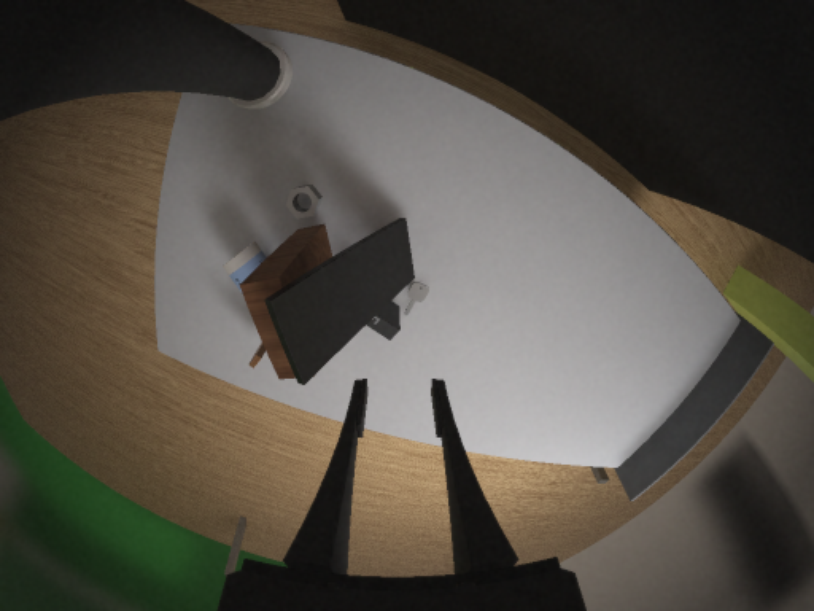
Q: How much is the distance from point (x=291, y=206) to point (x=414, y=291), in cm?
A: roughly 20.2 cm
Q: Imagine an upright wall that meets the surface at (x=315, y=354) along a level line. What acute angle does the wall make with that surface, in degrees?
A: roughly 29 degrees
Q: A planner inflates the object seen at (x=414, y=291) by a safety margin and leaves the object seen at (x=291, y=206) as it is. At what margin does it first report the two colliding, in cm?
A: roughly 16.2 cm
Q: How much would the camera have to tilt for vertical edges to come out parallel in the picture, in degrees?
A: roughly 62 degrees
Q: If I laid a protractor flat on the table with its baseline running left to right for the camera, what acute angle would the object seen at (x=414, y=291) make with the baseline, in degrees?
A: roughly 63 degrees
